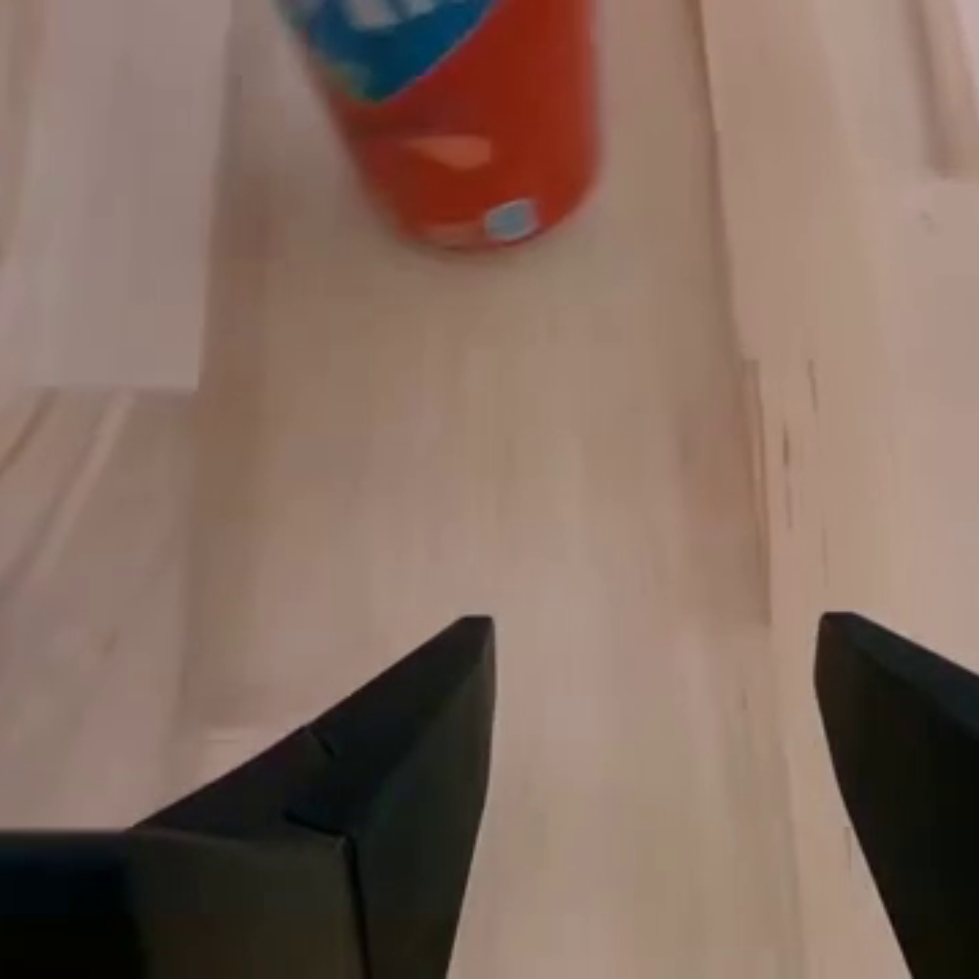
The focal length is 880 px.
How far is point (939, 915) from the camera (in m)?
0.077
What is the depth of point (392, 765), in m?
0.067
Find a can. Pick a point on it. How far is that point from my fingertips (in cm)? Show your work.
Where the fingertips would meet: pixel (669, 645), depth ≈ 10.9 cm
Can: pixel (455, 80), depth ≈ 17.1 cm
Forward = object depth − fingertip depth = 17.1 − 10.9 = 6.2 cm
Right of the fingertips ≈ -3.6 cm
Down from the fingertips ≈ -9.9 cm
Straight-line distance = √(forward² + right² + down²) = √(6.2² + (-3.6)² + (-9.9)²) = 12.2 cm
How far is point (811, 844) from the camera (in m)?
0.209
